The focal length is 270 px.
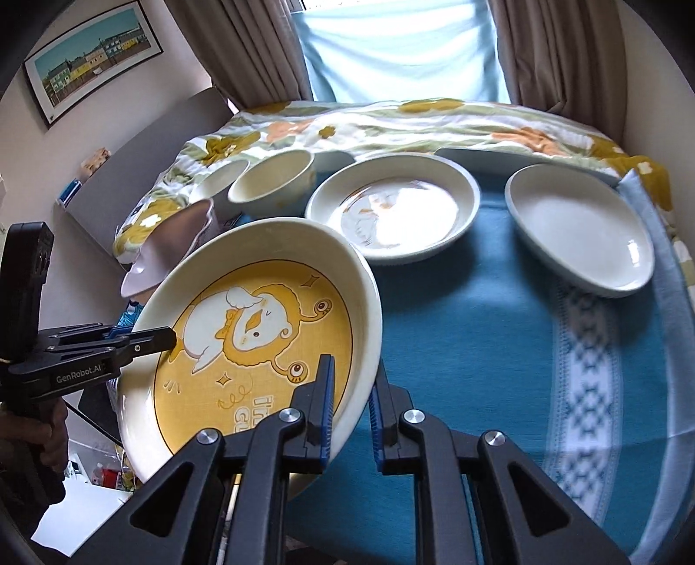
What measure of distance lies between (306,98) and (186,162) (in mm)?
771

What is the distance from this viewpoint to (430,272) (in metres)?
0.216

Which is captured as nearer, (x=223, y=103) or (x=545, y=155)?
(x=545, y=155)

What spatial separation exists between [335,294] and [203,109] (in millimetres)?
1537

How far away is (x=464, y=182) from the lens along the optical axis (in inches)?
9.22

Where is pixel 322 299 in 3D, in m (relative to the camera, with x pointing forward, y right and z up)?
(0.159, -0.015, -0.001)

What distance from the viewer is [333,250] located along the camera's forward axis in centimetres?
15.2

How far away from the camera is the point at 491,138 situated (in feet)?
1.981

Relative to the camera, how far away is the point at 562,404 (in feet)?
0.416

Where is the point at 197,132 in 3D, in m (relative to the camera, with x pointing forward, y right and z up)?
(1.020, -0.774, 0.847)

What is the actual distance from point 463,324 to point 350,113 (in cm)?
99.8

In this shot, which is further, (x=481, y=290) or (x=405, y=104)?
(x=405, y=104)

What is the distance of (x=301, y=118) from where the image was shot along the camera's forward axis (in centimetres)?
104.8

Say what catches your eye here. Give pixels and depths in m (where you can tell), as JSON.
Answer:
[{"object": "plain white plate", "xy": [578, 230]}, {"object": "printed plate", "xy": [395, 209], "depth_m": 0.268}]

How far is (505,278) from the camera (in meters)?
0.194

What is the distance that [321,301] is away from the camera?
15.9 centimetres

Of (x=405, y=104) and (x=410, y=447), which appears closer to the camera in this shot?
(x=410, y=447)

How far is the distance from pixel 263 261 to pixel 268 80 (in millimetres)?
1474
